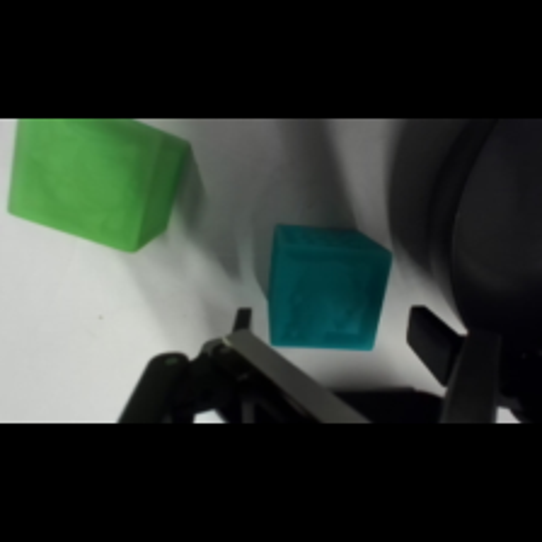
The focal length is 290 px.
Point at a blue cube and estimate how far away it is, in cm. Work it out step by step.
Location: (327, 286)
Endpoints: (272, 285), (383, 294)
Apparent size = sqrt((383 - 272)**2 + (294 - 285)**2) = 111 px
Physical size ~ 5.6 cm
Depth = focal length * physical size / apparent size = 290 * 5.6 / 111 = 14.6 cm
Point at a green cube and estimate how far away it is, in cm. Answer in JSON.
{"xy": [114, 182], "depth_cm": 12.8}
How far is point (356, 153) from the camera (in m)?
0.17
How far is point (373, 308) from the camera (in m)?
0.15
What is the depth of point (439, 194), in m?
0.14
